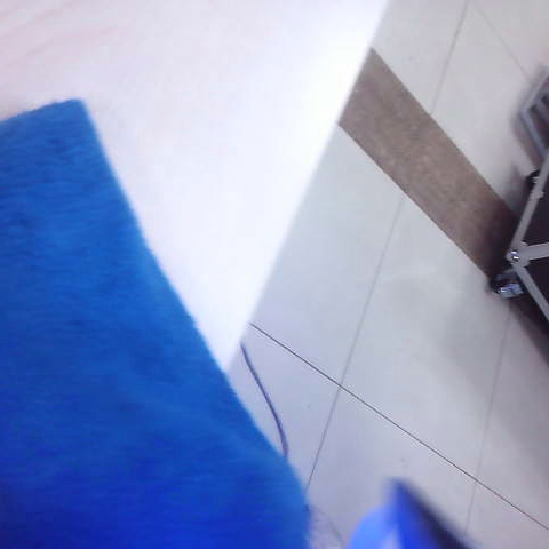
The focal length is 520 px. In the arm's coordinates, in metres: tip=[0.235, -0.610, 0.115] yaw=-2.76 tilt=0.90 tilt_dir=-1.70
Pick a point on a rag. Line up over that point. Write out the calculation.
Rag: at (34, 366)
Spot straight below the gripper: (88, 455)
Gap right in the image ≈ -0.017 m
Gap up in the image ≈ 0.023 m
Image right, in the arm's axes = (cos(yaw), sin(yaw)) = (cos(-2.76), sin(-2.76)) = (-0.928, -0.372)
Image up, in the arm's axes = (-sin(yaw), cos(yaw)) = (0.372, -0.928)
Move = gap right × image right + gap up × image up = -0.017 × (-0.928, -0.372) + 0.023 × (0.372, -0.928) = (0.024, -0.015) m
Target = tip + move = (0.235, -0.610) + (0.024, -0.015) = (0.259, -0.625) m
Length of the move = √(0.024² + (-0.015)²) = 0.028 m
Lined up before moving (within 0.02 m)? 0.028 ≥ 0.02, so no
